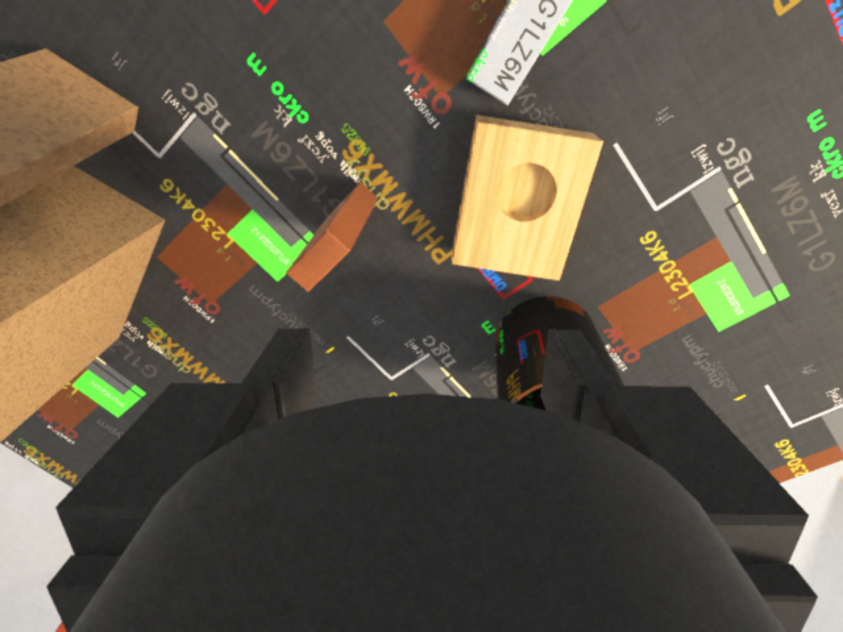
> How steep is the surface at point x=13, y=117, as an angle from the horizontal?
approximately 78°
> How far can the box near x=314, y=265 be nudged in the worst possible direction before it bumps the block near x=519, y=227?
approximately 43 mm
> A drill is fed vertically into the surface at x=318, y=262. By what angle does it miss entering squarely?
approximately 0°
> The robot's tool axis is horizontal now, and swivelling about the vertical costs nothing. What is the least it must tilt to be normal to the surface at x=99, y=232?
approximately 0°
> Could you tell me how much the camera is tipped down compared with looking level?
approximately 59°
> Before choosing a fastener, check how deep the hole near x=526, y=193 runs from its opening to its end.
approximately 8 mm
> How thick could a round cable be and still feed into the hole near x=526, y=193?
approximately 28 mm
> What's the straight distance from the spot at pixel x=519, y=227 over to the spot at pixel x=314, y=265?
approximately 100 mm
